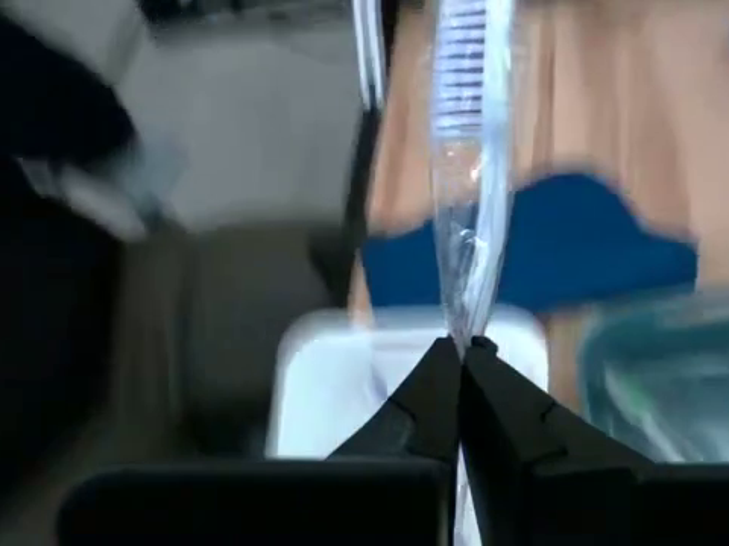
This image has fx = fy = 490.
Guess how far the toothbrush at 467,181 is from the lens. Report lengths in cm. Approximately 11.7cm.
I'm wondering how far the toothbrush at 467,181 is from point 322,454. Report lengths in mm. Straight line: 234mm.
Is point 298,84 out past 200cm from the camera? no
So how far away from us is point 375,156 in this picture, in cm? Its depth is about 40.5cm.
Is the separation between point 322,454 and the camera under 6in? no
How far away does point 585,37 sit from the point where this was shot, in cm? I'd estimate 38.7cm.
